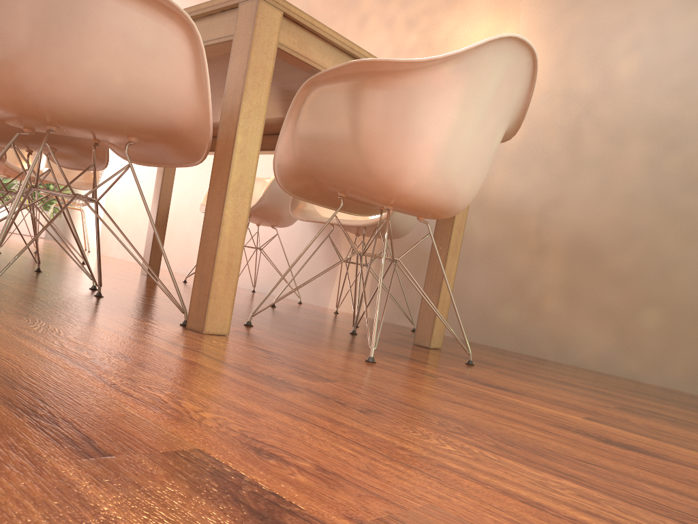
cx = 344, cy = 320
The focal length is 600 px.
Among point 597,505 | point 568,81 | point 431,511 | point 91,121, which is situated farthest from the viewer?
point 568,81

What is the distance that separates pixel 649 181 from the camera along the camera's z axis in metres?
2.40

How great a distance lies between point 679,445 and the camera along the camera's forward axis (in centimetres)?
110

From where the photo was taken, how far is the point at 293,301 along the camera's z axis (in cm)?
352

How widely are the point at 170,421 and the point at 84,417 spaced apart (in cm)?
9

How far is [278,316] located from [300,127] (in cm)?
83

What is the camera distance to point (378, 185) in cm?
158

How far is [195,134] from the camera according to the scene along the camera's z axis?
57.1 inches

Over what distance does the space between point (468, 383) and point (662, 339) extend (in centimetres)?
132

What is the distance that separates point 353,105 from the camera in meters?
1.54

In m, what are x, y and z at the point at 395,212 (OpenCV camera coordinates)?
(0.21, -0.45, 2.48)

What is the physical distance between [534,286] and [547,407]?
153cm

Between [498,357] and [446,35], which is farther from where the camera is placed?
[446,35]

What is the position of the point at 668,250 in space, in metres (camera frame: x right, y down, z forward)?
(1.26, -0.27, 2.34)

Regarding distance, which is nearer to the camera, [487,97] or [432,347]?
[487,97]

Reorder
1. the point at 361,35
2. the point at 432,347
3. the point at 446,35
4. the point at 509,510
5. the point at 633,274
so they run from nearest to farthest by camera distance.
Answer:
the point at 509,510
the point at 432,347
the point at 633,274
the point at 446,35
the point at 361,35

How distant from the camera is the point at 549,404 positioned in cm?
131

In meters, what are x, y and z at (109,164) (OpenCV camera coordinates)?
(-2.78, -1.85, 7.11)

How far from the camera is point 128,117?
137cm

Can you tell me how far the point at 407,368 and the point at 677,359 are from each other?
138 cm

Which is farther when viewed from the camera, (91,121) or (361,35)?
(361,35)

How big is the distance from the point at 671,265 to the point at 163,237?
8.56 feet

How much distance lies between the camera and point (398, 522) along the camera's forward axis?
0.50 meters
